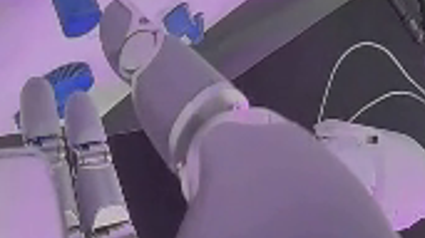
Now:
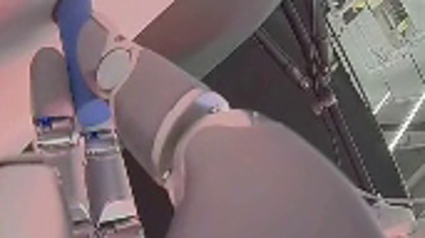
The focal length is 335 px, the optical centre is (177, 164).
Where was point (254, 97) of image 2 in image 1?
[374, 38]
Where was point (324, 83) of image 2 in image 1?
out of view
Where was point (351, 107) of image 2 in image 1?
out of view
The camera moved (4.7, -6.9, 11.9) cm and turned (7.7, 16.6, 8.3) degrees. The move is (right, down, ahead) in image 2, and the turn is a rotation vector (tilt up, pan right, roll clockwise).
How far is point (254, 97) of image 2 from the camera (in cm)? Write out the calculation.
Match in image 1: (374, 38)
Lens distortion: too large to triangulate
Estimated depth ≈ 64.3 cm
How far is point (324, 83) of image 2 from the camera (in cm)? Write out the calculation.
Match in image 1: out of view, so can't triangulate
Estimated depth ≈ 64.7 cm
